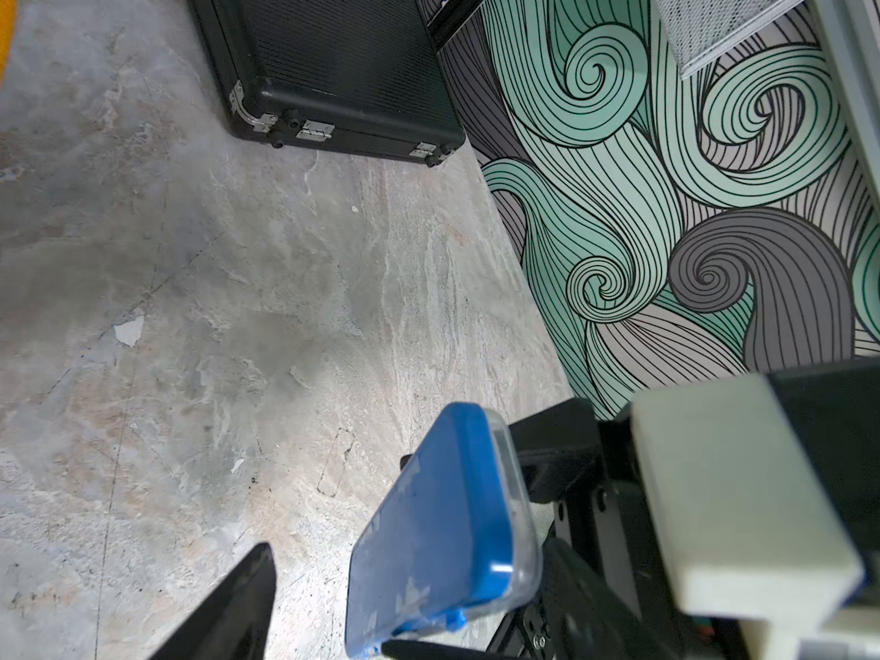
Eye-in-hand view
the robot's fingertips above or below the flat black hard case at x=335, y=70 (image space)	below
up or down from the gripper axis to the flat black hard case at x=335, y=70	up
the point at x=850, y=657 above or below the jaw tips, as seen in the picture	below
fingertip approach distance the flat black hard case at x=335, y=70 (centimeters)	36.8
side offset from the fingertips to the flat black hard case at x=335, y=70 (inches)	2.8 to the left
